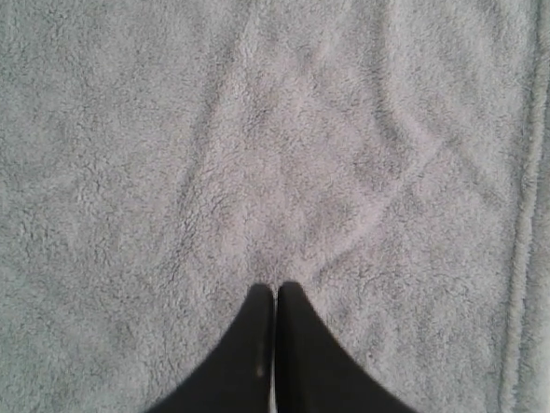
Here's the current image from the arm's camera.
Quick one: depth of the spot at pixel (122, 306), in centimeters? Answer: 20.2 centimetres
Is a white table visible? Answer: nope
Tell me how far into the scene the spot at pixel (140, 100) sits, measured from the camera. Answer in centimeters. Answer: 21.4 centimetres
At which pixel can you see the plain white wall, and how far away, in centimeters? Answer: not visible
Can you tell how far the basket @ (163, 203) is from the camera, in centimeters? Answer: not in frame
What depth does the camera see the towel @ (216, 130) at, in centimeters? Answer: 21.3 centimetres
